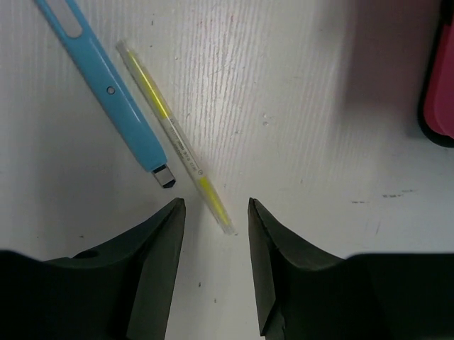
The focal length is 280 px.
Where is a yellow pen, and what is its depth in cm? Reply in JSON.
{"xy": [174, 138], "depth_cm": 18.8}
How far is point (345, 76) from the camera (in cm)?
21.3
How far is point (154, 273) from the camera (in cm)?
8.8
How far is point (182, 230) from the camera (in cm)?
15.0
